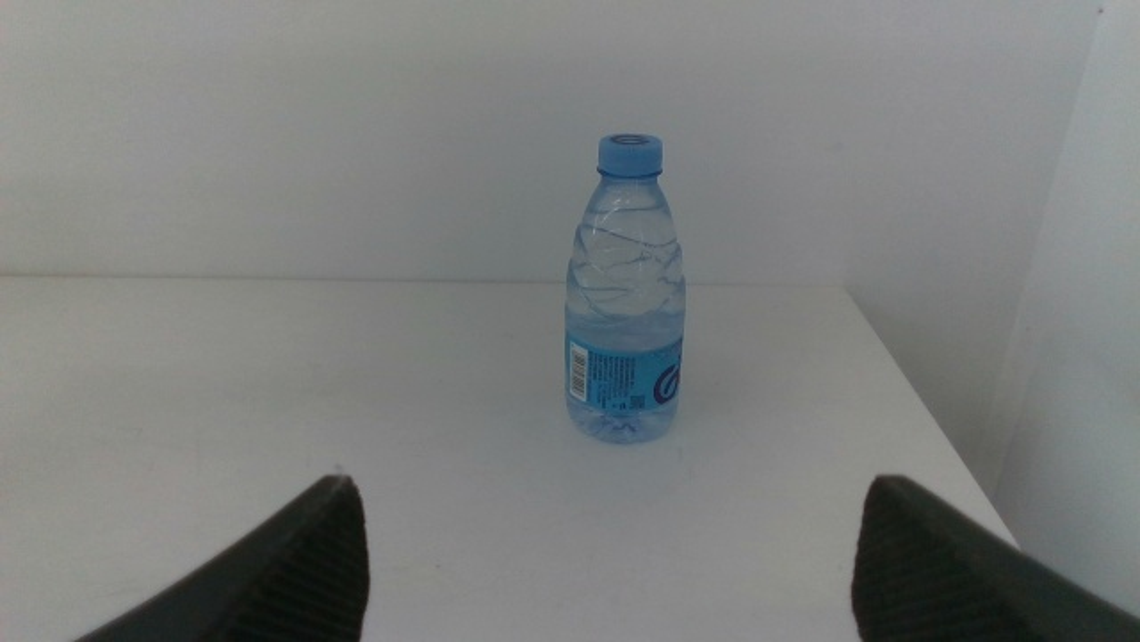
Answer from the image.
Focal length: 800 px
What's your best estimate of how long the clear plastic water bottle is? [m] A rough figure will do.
0.16
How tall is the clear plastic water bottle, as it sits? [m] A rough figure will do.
0.16
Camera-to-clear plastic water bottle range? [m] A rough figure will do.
0.41
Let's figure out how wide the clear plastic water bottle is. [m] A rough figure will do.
0.06
